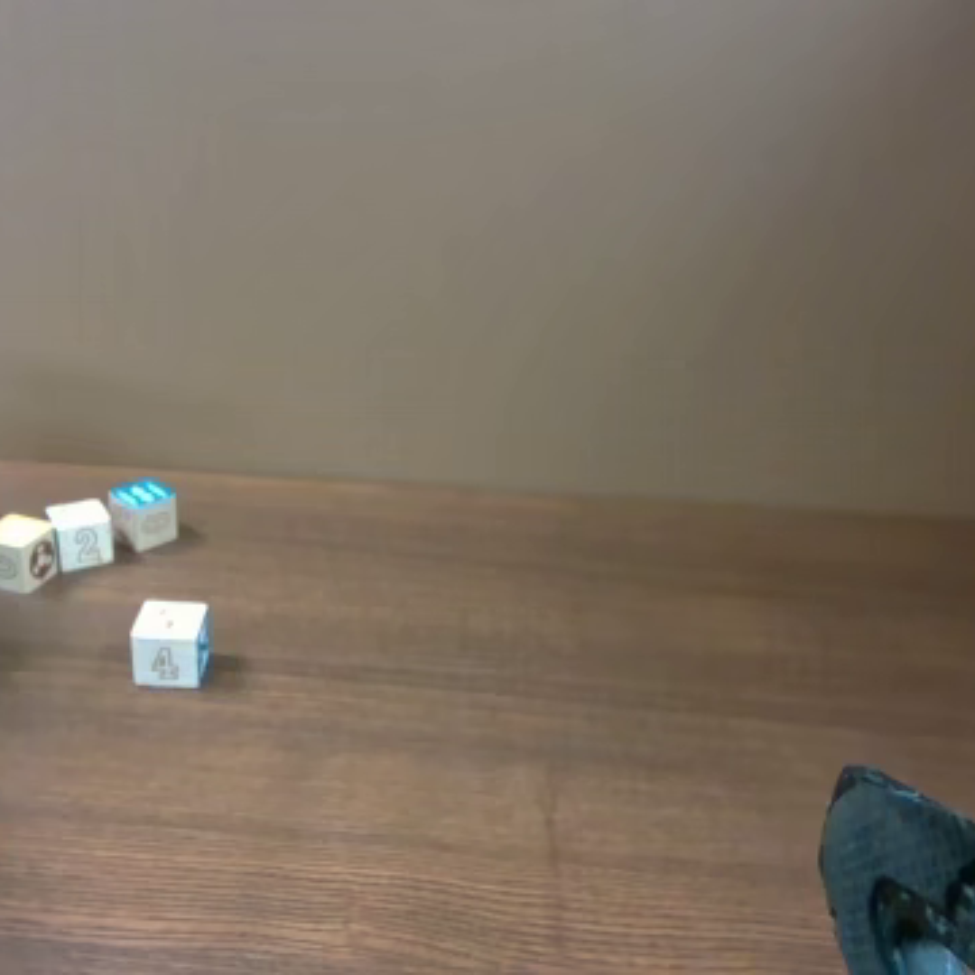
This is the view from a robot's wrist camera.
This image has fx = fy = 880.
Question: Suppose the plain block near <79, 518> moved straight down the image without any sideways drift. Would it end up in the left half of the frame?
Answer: yes

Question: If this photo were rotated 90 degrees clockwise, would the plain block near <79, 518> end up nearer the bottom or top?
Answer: top

